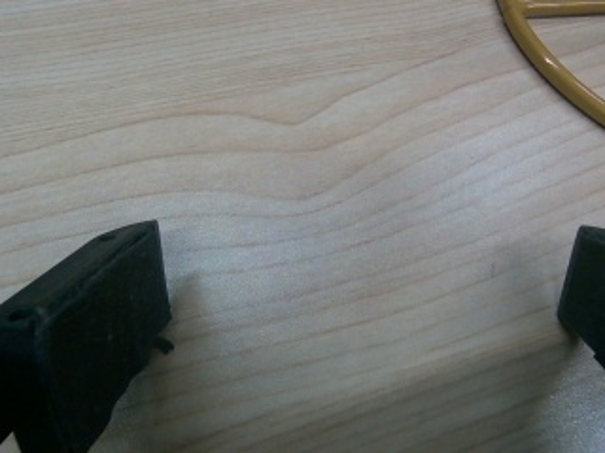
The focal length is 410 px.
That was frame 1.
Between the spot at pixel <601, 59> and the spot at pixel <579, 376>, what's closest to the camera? The spot at pixel <579, 376>, it seems.
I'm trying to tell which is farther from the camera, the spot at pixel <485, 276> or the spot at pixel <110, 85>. I'd go with the spot at pixel <110, 85>.
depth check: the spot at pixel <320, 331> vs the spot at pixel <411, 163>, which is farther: The more distant is the spot at pixel <411, 163>.
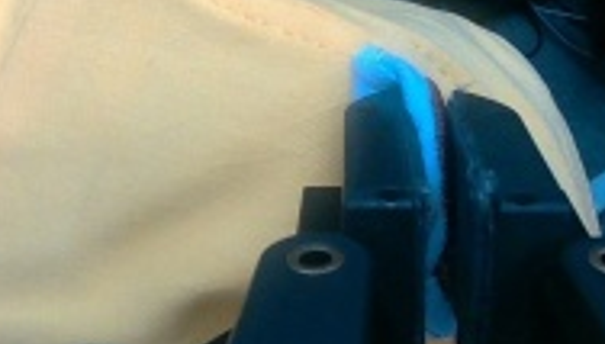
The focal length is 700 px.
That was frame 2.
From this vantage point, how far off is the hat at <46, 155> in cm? It's 14.7 centimetres away.
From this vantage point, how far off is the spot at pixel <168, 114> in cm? It's roughly 14.0 centimetres from the lens.
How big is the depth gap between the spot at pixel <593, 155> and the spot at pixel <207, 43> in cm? 145.4 centimetres farther.
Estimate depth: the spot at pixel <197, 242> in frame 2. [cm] Roughly 14.1 centimetres.
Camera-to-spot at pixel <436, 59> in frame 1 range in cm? Around 15.9 centimetres.
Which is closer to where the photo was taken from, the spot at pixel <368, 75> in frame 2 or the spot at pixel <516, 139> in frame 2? It's the spot at pixel <516, 139> in frame 2.
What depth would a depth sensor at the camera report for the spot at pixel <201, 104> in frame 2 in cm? It's about 13.8 centimetres away.
